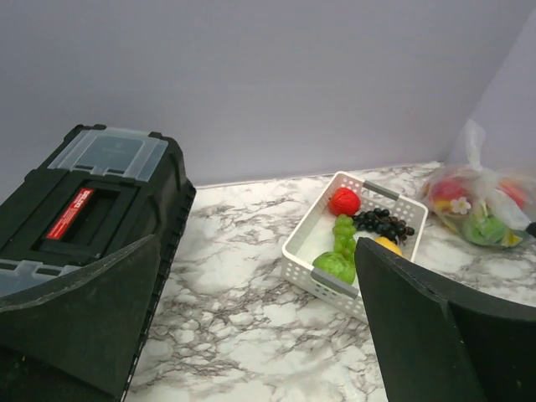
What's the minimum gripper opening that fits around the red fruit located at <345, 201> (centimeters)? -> roughly 6.0 cm
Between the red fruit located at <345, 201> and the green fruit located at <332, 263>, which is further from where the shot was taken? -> the red fruit
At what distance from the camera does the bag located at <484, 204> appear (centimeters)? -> roughly 68.6 cm
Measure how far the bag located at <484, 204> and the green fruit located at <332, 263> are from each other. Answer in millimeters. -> roughly 383 mm
